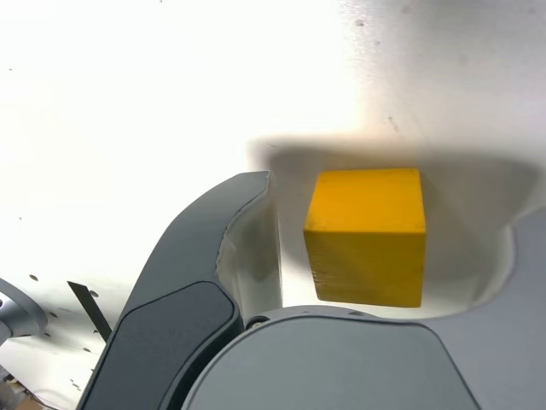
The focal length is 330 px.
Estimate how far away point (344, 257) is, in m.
0.116
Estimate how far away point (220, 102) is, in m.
0.139
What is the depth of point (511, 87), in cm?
10.7
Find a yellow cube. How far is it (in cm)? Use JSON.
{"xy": [364, 234], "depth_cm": 10.8}
